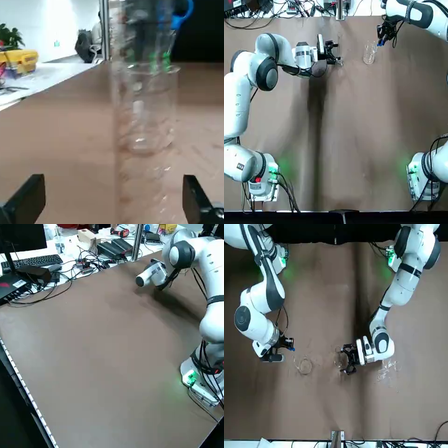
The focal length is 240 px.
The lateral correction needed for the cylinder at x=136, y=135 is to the right.
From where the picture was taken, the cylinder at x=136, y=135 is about 40 centimetres away.
